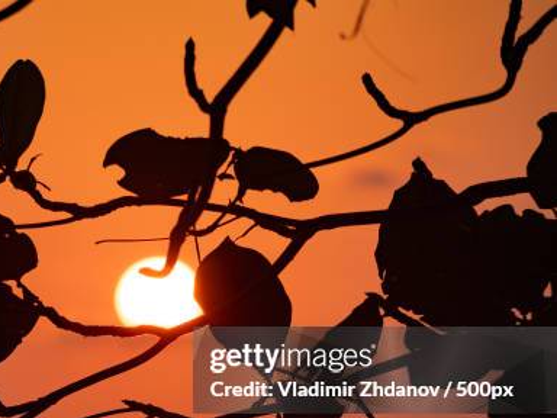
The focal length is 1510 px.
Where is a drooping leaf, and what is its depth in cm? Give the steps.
Location: (432, 254)
Edges: (414, 163), (457, 324)
Apparent size = sqrt((457 - 414)^2 + (324 - 163)^2) = 167 px
Actual size ≈ 13.2 cm
Distance = focal length * actual size / apparent size = 1510 * 13.2 / 167 = 119.4 cm
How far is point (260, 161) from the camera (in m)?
1.236
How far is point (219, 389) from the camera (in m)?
1.265
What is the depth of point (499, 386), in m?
1.204
